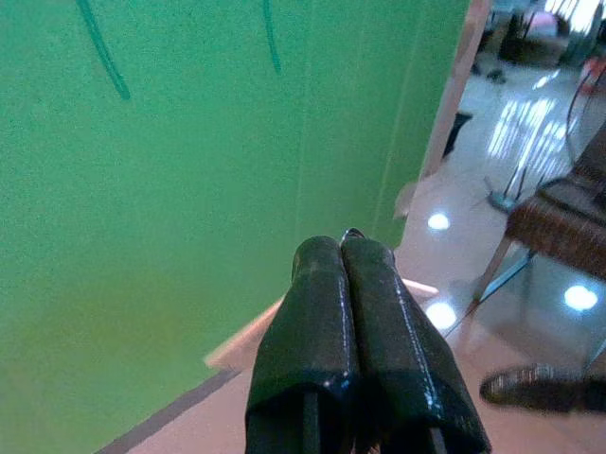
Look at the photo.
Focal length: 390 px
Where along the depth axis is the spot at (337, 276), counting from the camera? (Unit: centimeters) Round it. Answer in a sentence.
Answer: The z-distance from the camera to the spot at (337, 276) is 7 cm.
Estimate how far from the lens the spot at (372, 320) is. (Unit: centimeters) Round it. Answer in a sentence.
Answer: The camera sees the spot at (372, 320) at a depth of 6 cm.
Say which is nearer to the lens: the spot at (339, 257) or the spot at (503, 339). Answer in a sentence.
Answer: Checking the spot at (339, 257) against the spot at (503, 339), the one with less depth is the spot at (339, 257).
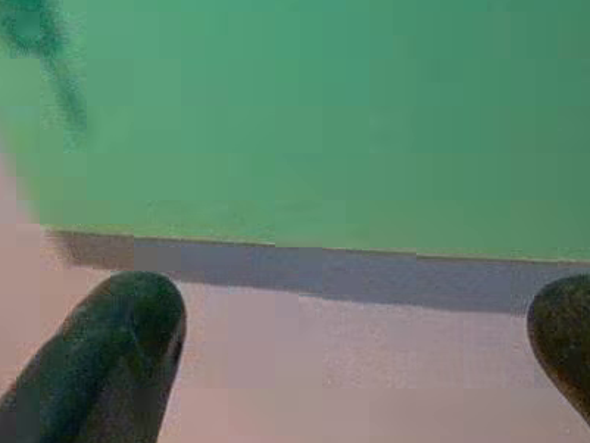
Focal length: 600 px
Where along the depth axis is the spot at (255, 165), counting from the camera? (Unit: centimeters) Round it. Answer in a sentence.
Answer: The z-distance from the camera to the spot at (255, 165) is 32 cm.
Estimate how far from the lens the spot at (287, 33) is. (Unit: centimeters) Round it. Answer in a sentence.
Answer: The camera sees the spot at (287, 33) at a depth of 27 cm.
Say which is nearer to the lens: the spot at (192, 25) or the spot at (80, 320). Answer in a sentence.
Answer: Checking the spot at (192, 25) against the spot at (80, 320), the one with less depth is the spot at (80, 320).
